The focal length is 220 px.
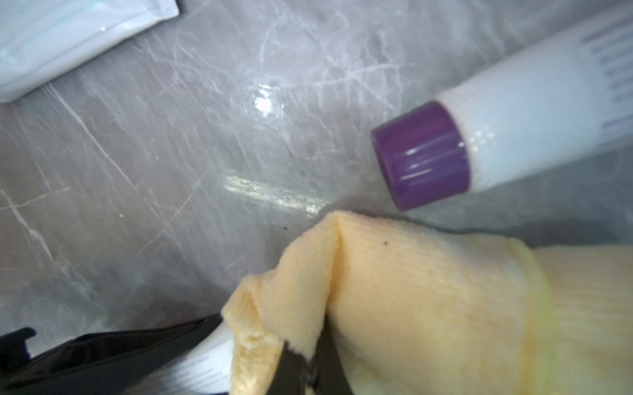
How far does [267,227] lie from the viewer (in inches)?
4.24

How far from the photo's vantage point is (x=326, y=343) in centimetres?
7.2

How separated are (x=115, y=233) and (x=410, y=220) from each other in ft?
0.559

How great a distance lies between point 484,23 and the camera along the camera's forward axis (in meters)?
0.072

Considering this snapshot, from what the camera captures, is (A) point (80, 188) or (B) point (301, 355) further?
(A) point (80, 188)

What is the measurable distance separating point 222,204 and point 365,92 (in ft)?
0.271

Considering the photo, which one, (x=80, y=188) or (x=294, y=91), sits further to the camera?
(x=80, y=188)

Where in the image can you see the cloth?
(428,290)

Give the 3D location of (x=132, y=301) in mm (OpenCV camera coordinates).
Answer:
(-117, 66, 146)

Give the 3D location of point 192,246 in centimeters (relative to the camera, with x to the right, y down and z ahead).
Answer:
(-6.5, 2.7, 12.3)

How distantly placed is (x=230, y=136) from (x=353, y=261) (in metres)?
0.076

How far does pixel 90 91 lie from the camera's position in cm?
12.5

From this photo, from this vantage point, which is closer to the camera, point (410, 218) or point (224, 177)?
point (410, 218)

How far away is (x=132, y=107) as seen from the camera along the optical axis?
11.9 centimetres

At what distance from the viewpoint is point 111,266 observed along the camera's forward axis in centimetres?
14.5

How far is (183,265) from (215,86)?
0.093 m

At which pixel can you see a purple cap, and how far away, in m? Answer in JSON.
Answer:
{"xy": [421, 157], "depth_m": 0.058}

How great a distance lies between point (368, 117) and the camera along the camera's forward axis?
0.285ft

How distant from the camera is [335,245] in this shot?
0.084 metres
